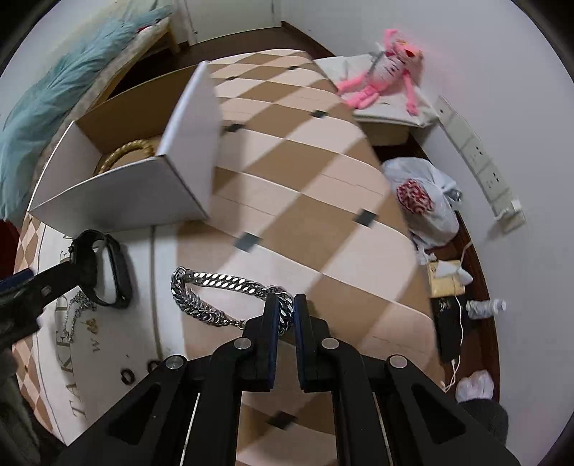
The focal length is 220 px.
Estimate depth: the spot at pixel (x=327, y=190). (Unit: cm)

around 15.9 centimetres

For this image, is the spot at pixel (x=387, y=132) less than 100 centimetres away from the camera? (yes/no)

yes

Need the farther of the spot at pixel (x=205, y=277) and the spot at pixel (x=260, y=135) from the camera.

the spot at pixel (x=260, y=135)

